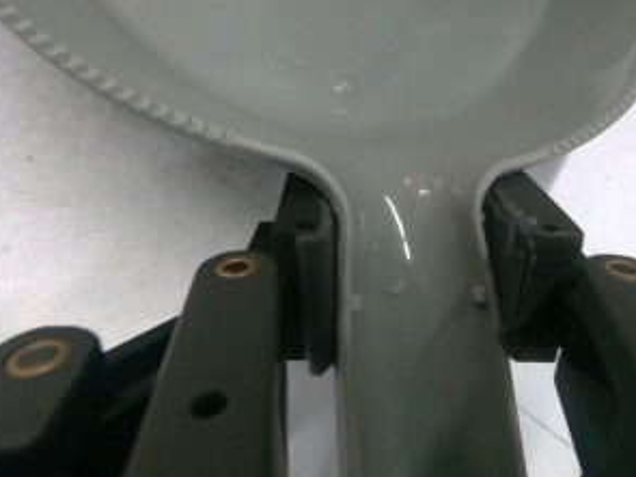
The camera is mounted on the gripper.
**In this picture, how far from the camera is the surface at 565,48 in centimeters?**
12.0

**distance from camera to the surface at 419,126 in centimeters?**
11.5

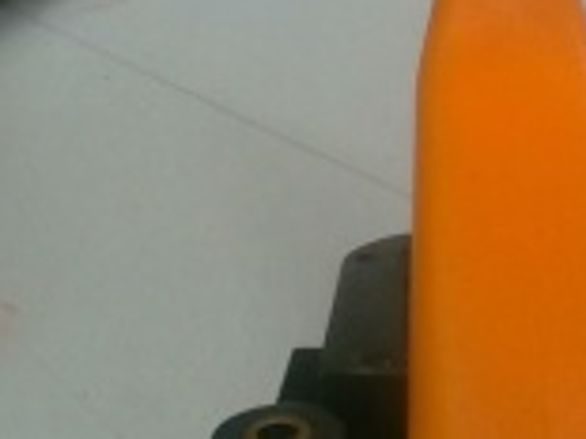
**In this picture, how far from the camera is the surface at 137,153 in centimeters?**
27.1

**distance from camera to the surface at 39,134 in centimeters?**
29.8

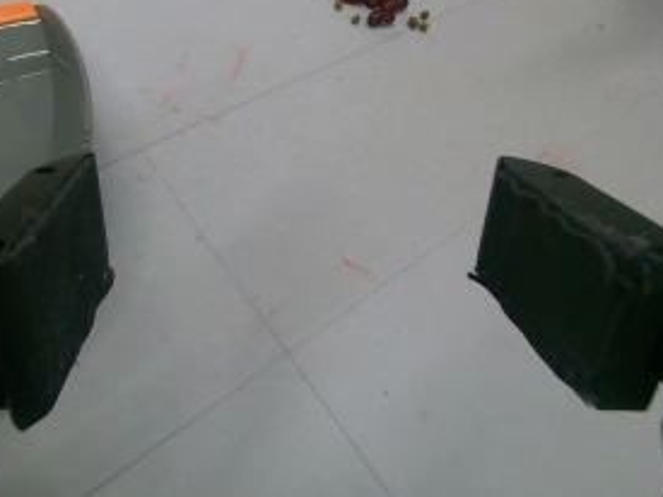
**In this picture, how far from the camera is the surface at 406,486 in centimeters?**
16.3

**distance from camera to the surface at 90,382 in centimeters?**
14.8

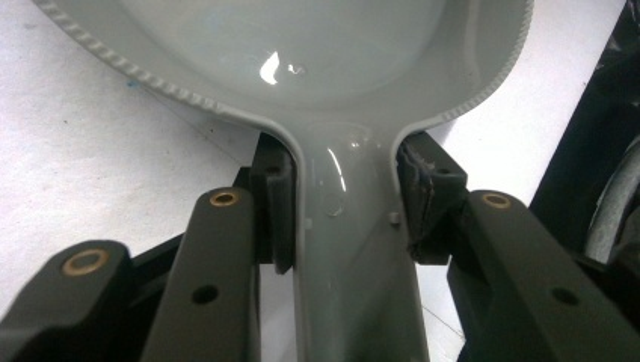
**In this picture, how far from the camera is the surface at 356,27 in centimeters?**
12.5

**distance from camera to the surface at 566,17 in centimeters?**
17.8

